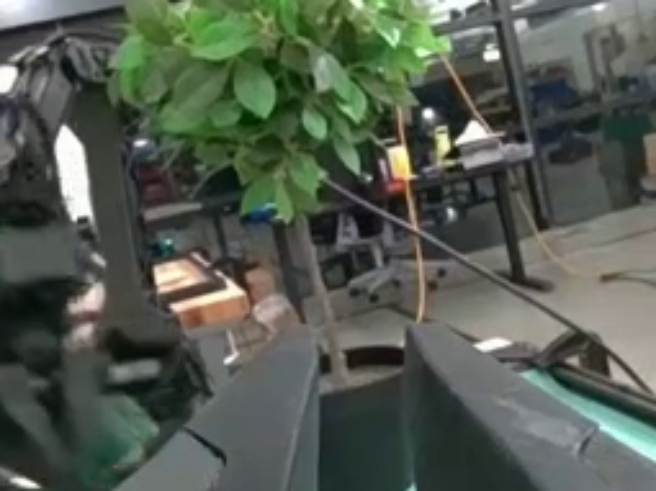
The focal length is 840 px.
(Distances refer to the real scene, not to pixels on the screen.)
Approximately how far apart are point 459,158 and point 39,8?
2366 millimetres

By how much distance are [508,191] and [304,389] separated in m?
4.73

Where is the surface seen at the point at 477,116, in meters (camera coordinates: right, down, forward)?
(0.857, -0.745, 4.846)

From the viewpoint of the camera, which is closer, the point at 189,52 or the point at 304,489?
the point at 304,489

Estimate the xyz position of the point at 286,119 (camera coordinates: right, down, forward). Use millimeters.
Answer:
(-27, -83, 548)

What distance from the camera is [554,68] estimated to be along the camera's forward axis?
17.243 ft

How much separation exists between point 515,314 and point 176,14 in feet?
11.85

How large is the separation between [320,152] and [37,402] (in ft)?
0.83

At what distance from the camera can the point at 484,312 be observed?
4138mm

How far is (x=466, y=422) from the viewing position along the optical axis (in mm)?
79

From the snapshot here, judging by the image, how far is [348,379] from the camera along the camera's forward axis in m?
0.68

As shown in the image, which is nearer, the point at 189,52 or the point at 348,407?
the point at 189,52

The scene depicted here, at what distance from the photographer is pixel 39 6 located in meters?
4.28

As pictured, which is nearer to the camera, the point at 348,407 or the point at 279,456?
the point at 279,456

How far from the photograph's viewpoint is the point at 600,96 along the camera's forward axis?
535.8cm

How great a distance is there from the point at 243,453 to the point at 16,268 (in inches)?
16.75

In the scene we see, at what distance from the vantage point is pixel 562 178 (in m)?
5.30

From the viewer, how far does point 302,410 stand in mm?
81

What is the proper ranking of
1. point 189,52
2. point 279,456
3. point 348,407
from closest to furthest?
point 279,456 → point 189,52 → point 348,407

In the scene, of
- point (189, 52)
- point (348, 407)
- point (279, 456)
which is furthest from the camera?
point (348, 407)

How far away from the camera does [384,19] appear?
583mm

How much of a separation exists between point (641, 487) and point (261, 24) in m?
0.49

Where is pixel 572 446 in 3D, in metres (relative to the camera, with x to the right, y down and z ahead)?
(0.021, 0.017, 0.072)
